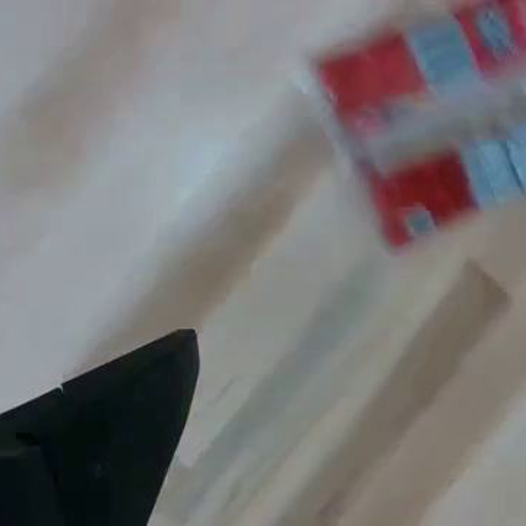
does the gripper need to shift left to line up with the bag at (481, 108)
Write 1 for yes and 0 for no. 0
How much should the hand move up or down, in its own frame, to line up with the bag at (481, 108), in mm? Up by 49 millimeters
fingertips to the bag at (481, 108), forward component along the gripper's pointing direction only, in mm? Around 185 millimeters
